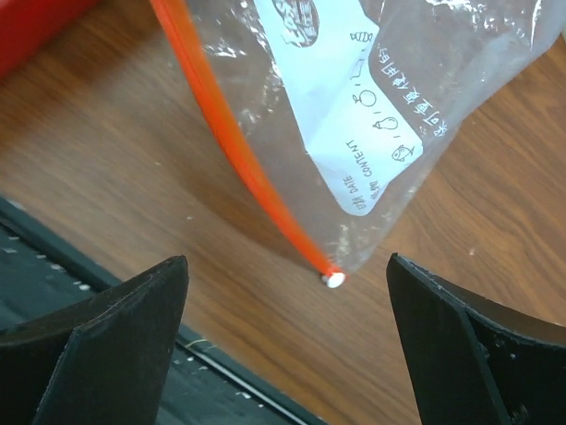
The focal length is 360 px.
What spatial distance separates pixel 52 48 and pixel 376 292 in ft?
1.059

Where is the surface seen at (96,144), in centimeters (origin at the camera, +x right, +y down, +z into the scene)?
(-14.2, -5.2, 27.8)

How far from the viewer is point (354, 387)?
0.319 m

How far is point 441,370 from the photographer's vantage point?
0.093 meters

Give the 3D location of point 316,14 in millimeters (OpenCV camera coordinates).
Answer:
(14, -82, 151)

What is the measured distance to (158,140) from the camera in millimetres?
286

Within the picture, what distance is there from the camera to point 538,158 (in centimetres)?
35.0

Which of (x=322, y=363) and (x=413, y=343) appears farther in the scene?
(x=322, y=363)

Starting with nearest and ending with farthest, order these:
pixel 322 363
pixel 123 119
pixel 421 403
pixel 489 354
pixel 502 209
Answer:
1. pixel 489 354
2. pixel 421 403
3. pixel 123 119
4. pixel 322 363
5. pixel 502 209

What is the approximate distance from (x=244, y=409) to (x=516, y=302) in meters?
0.278

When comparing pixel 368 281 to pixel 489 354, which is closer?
pixel 489 354

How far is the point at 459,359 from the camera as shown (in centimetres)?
8.4

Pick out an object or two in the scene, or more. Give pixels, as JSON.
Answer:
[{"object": "orange zipper", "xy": [234, 145]}]

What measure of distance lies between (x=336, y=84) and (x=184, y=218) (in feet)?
0.578

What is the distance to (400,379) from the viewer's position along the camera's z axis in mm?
327

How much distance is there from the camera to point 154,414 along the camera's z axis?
0.115m

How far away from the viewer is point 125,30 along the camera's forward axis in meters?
0.281
